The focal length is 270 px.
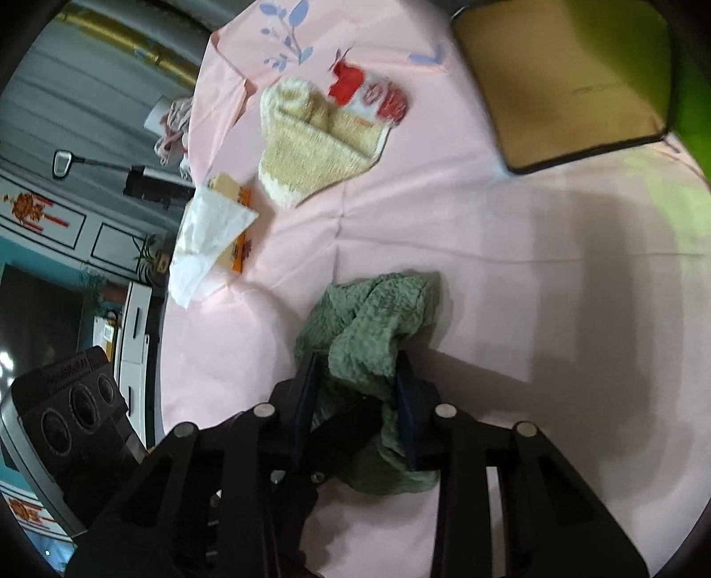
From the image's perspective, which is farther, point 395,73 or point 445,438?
point 395,73

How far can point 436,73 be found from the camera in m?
0.17

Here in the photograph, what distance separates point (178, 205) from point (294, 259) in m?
1.32

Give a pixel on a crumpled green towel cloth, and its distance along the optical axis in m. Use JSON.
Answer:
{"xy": [382, 320], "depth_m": 0.105}

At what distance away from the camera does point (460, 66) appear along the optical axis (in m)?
0.15

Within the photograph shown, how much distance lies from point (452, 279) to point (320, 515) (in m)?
0.15

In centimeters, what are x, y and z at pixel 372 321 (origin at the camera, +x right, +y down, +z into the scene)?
(0.6, 1.2, 10.6)

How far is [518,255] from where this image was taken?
0.11m

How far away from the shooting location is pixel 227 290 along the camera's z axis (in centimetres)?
25.6

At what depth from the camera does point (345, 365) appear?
0.330ft

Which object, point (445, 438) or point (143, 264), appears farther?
point (143, 264)

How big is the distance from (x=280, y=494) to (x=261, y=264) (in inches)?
7.64

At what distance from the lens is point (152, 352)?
1.63 m

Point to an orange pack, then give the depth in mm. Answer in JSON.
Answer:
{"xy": [209, 231], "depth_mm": 220}

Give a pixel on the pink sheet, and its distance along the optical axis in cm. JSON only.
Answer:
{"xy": [556, 289], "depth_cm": 9.2}

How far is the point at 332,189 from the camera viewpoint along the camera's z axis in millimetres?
198

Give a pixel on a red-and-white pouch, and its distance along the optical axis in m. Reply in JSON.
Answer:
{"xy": [369, 94], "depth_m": 0.155}

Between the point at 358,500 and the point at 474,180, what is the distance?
18.1 cm

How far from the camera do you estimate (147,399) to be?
1.48 m

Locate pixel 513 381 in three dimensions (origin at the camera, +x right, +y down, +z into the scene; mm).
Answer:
(64, 36, 94)

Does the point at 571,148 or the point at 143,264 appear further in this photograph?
the point at 143,264
